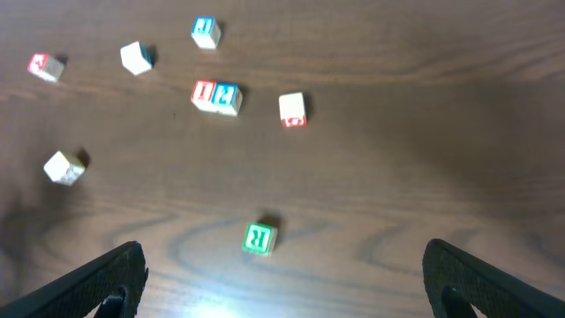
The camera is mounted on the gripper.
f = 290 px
Checking the point at (53, 78) against the point at (505, 226), the one with less depth is the point at (505, 226).
Checking the point at (268, 242) against the point at (280, 160), the one with less depth is the point at (268, 242).
Checking the point at (300, 45) against the point at (122, 30), the one with less depth is the point at (300, 45).
The distance separating the point at (122, 30) and the point at (347, 230) is roughly 48.2 cm.
The z-distance from the camera to the point at (347, 230) is 33.0 cm.
Straight-line distance, the point at (53, 78) to the point at (505, 226): 67.0 cm.
